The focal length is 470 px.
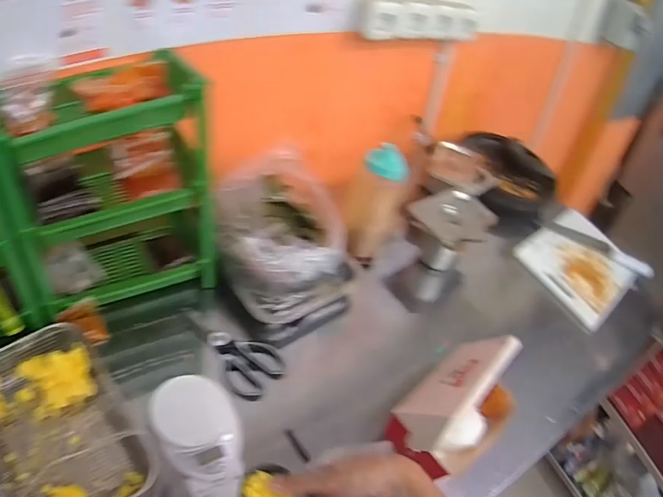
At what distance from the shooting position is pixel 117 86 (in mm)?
597

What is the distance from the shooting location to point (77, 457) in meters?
0.508

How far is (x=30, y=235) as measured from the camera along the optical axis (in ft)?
1.748

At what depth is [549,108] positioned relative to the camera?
56.65 inches

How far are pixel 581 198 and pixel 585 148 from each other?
270 millimetres

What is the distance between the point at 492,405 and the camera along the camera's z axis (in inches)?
26.30

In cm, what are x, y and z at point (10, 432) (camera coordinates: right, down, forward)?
(-43.2, 25.6, 50.1)

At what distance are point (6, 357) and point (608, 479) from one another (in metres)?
1.810

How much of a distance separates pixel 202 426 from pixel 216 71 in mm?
593

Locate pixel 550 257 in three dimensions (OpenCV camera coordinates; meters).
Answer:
(0.505, 0.016, 1.000)

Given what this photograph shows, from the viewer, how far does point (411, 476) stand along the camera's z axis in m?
0.382

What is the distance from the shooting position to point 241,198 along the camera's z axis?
792 mm

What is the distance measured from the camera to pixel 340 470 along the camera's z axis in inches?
15.36

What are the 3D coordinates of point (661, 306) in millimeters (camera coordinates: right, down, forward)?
(988, 157, 1138)

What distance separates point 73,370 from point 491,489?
65.0 centimetres

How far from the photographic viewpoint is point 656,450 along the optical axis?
1.132m
